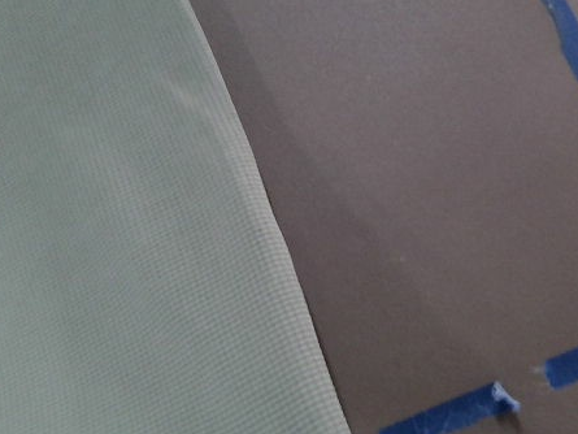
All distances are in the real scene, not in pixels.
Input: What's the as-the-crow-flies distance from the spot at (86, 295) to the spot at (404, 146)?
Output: 13.0 cm
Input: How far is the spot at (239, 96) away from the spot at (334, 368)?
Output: 11.0 cm
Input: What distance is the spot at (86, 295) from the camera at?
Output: 22.9 cm
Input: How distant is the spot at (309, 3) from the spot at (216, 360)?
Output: 14.1 cm
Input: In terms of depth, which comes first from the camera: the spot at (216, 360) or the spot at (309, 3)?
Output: the spot at (216, 360)
